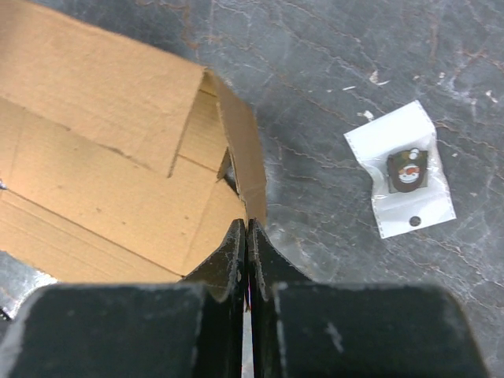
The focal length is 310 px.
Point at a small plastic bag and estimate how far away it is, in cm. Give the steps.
Location: (394, 146)
Opposite edges: (384, 116), (424, 227)
Span in pixels = sqrt((424 - 384)**2 + (227 - 116)**2) = 118 px
True span ~ 8.3 cm
Distance from the camera = focal length * true span / span in pixels = 310 * 8.3 / 118 = 21.8 cm
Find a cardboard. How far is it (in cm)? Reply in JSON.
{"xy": [123, 135], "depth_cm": 13.8}
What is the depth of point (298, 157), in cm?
22.2
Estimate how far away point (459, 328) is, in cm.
3.1
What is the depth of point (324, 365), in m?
0.03
